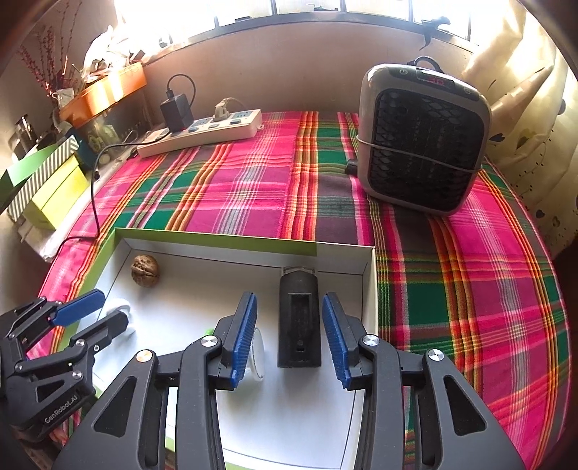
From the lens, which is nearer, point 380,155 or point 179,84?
point 380,155

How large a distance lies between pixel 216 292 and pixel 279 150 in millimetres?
208

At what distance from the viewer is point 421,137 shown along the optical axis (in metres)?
0.14

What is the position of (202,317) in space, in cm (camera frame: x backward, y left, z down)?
(-15.1, 6.3, 5.6)

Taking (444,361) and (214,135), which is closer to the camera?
(444,361)

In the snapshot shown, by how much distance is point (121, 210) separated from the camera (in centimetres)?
25.4

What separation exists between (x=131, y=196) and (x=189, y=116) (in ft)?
0.62

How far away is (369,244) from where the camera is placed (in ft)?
0.58

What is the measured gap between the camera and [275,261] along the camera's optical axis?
6.40 inches

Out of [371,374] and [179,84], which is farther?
[179,84]

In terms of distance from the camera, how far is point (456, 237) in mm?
170

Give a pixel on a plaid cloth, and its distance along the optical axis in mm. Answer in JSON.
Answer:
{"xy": [253, 188], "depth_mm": 236}

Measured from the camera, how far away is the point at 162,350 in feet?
0.45

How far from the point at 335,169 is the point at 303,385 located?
22.1 cm

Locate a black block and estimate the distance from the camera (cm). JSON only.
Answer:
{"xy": [299, 322], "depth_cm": 12.3}

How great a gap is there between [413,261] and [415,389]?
0.12 metres

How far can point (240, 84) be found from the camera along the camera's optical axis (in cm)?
40.2

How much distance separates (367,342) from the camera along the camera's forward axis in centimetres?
7.6

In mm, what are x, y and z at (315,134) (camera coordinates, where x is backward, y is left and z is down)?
(-310, -43, -165)
